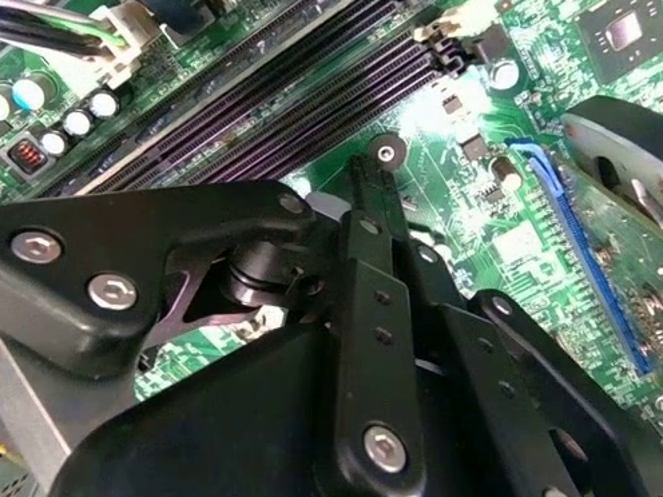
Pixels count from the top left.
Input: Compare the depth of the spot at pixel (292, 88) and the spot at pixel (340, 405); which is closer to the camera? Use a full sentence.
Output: Out of the spot at pixel (292, 88) and the spot at pixel (340, 405), closest to the camera is the spot at pixel (340, 405).
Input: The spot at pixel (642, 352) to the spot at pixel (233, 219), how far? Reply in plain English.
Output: Straight-line distance, the spot at pixel (642, 352) to the spot at pixel (233, 219): 13.6 centimetres.
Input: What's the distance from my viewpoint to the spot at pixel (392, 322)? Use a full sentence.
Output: The spot at pixel (392, 322) has a depth from the camera of 8.9 centimetres.
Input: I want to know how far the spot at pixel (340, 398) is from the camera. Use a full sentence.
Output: The spot at pixel (340, 398) sits 6.9 centimetres from the camera.
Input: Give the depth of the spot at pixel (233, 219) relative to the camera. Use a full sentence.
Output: The spot at pixel (233, 219) is at a depth of 10.0 centimetres.
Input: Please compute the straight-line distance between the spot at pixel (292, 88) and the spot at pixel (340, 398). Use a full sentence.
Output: The real-world distance between the spot at pixel (292, 88) and the spot at pixel (340, 398) is approximately 9.6 centimetres.
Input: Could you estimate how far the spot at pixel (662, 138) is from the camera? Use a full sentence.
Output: From the lens, the spot at pixel (662, 138) is about 9.9 centimetres away.
